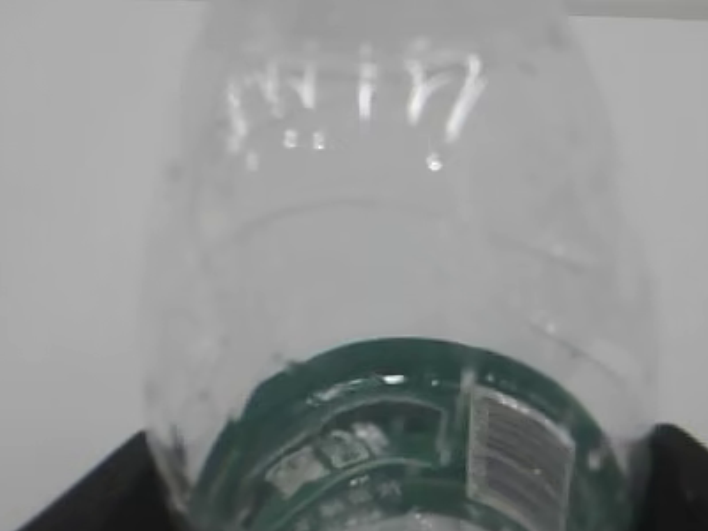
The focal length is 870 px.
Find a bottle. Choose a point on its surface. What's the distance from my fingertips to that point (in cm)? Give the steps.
Where the fingertips would meet: at (399, 457), depth ≈ 12.1 cm
Bottle: at (346, 62), depth ≈ 40.2 cm
Forward = object depth − fingertip depth = 40.2 − 12.1 = 28.1 cm
Right of the fingertips ≈ -2.7 cm
Down from the fingertips ≈ -12.4 cm
Total distance = √(forward² + right² + down²) = √(28.1² + (-2.7)² + (-12.4)²) = 30.8 cm
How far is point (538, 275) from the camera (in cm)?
27.6
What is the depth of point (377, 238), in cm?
29.8
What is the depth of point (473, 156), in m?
0.333
